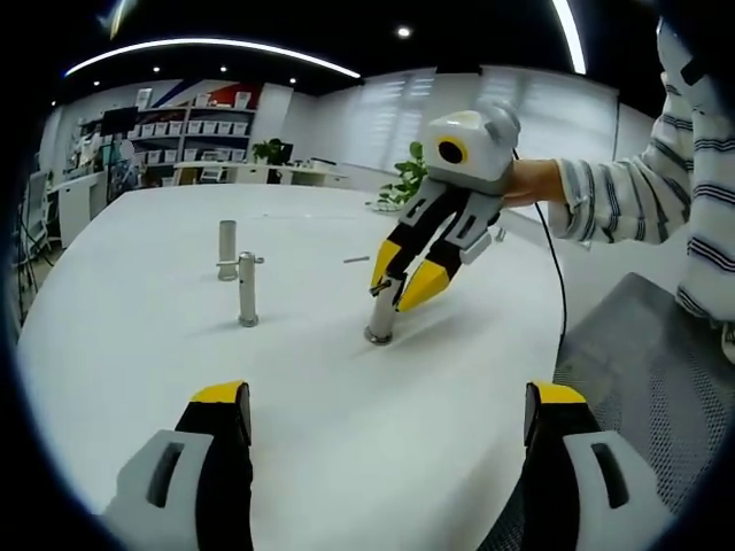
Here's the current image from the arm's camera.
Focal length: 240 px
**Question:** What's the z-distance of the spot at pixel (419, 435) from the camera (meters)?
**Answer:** 0.135 m

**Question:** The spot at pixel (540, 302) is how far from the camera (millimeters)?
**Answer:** 437 mm

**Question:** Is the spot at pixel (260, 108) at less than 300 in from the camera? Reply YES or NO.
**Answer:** YES

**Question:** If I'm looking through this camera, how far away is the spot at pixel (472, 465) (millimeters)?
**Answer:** 116 mm

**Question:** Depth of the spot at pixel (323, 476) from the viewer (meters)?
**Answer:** 0.095 m

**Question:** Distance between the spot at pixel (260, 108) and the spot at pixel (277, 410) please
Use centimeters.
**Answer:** 562.5 cm

